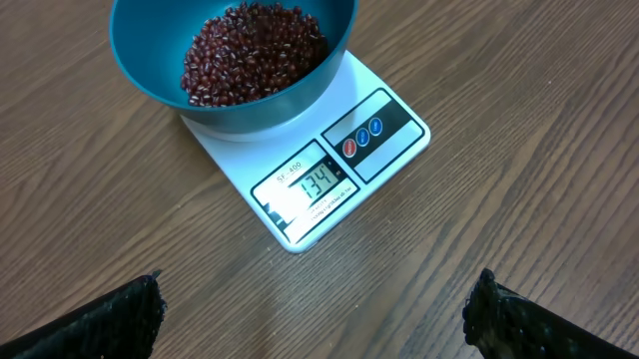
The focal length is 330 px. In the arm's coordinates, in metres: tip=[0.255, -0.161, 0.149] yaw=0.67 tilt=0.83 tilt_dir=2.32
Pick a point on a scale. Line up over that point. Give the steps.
Scale: at (305, 168)
Where the gripper would land: (336, 301)
Gap right in the picture ≈ -0.024 m
Gap up in the picture ≈ 0.099 m
Picture right, in the arm's axes = (cos(yaw), sin(yaw)) = (cos(0.67), sin(0.67)) = (0.784, 0.621)
Picture up, in the arm's axes = (-sin(yaw), cos(yaw)) = (-0.621, 0.784)
Move = gap right · picture right + gap up · picture up = -0.024 · (0.784, 0.621) + 0.099 · (-0.621, 0.784) = (-0.080, 0.063) m
Goal = tip + move = (0.255, -0.161) + (-0.080, 0.063) = (0.175, -0.098) m
Distance to move = √((-0.080)² + 0.063²) = 0.102 m
Lined up before the move (within 0.02 m)? 0.102 ≥ 0.02, so no
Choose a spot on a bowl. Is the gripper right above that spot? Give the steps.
Bowl: at (156, 25)
Where the gripper would land: (336, 301)
Gap right in the picture ≈ -0.136 m
Gap up in the picture ≈ 0.201 m
Picture right, in the arm's axes = (cos(yaw), sin(yaw)) = (cos(0.67), sin(0.67)) = (0.784, 0.621)
Picture up, in the arm's axes = (-sin(yaw), cos(yaw)) = (-0.621, 0.784)
Move = gap right · picture right + gap up · picture up = -0.136 · (0.784, 0.621) + 0.201 · (-0.621, 0.784) = (-0.231, 0.073) m
Goal = tip + move = (0.255, -0.161) + (-0.231, 0.073) = (0.024, -0.088) m
Distance to move = √((-0.231)² + 0.073²) = 0.242 m
Lined up (within 0.02 m)? 0.242 ≥ 0.02, so no
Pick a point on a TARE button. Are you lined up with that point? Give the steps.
TARE button: at (349, 149)
Where the gripper would land: (336, 301)
Gap right in the picture ≈ 0.012 m
Gap up in the picture ≈ 0.115 m
Picture right, in the arm's axes = (cos(yaw), sin(yaw)) = (cos(0.67), sin(0.67)) = (0.784, 0.621)
Picture up, in the arm's axes = (-sin(yaw), cos(yaw)) = (-0.621, 0.784)
Move = gap right · picture right + gap up · picture up = 0.012 · (0.784, 0.621) + 0.115 · (-0.621, 0.784) = (-0.062, 0.098) m
Goal = tip + move = (0.255, -0.161) + (-0.062, 0.098) = (0.193, -0.063) m
Distance to move = √((-0.062)² + 0.098²) = 0.116 m
Lined up (within 0.02 m)? 0.116 ≥ 0.02, so no
